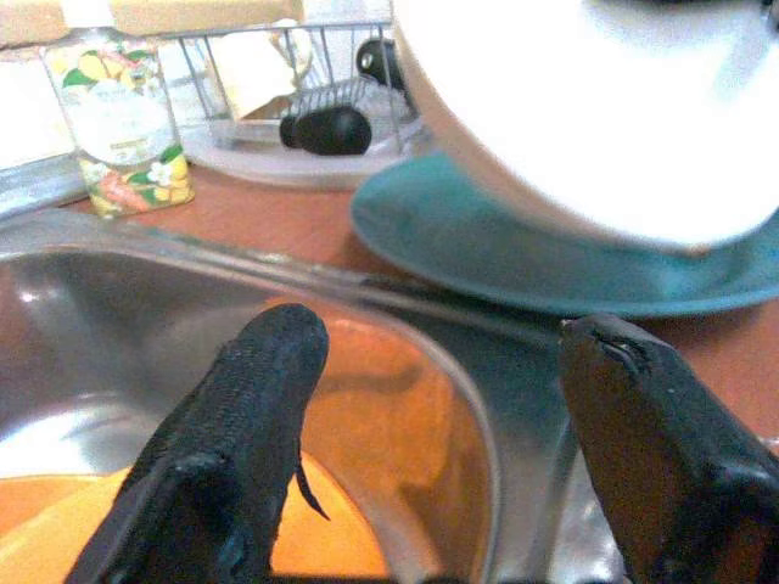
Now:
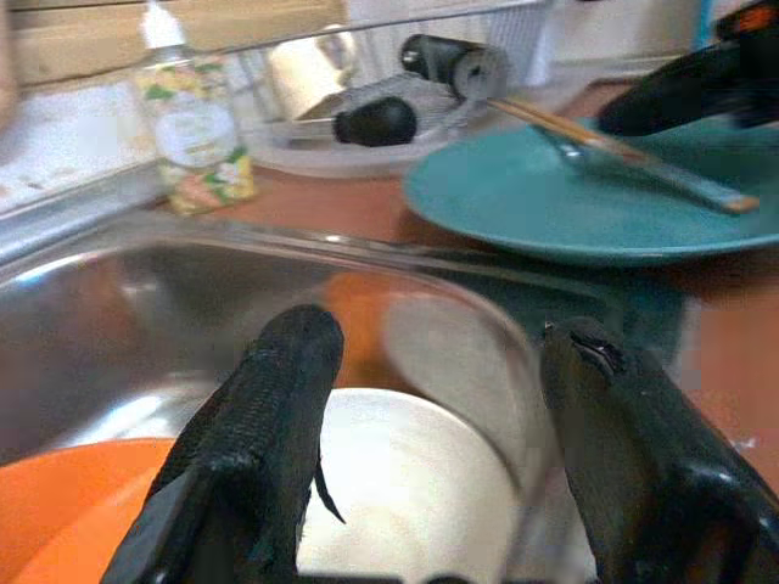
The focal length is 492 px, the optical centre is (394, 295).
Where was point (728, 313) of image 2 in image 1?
hidden
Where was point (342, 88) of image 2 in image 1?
[293, 89]
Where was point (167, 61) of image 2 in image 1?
[91, 43]
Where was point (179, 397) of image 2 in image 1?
[92, 421]
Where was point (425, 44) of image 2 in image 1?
[382, 48]
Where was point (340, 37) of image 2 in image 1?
[293, 33]
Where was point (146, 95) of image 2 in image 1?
[65, 79]
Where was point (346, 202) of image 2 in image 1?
[290, 215]
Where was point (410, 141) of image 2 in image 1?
[363, 153]
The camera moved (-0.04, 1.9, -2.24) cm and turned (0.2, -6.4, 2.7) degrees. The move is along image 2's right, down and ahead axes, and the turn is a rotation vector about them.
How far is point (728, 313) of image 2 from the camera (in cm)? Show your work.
Match in image 1: hidden, so can't triangulate
Estimated depth ≈ 20.9 cm
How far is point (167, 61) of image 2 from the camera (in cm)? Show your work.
Match in image 1: (91, 43)
Lens distortion: small
With the camera's turn undone = (91, 43) rotated by (-0.2, 6.4, -2.7) degrees = (152, 73)
Disparity in x = 152 - 167 = -15 px
Pixels from centre = 152 - 394 = -242 px
Depth = (focal length × move right - pixels from centre × move ahead) / disparity = (492 × (-0.04) - (-242) × (-2.24)) / (-15) = (-19.68 - 542.08) / (-15) = -561.76 / (-15) = 37.5 cm
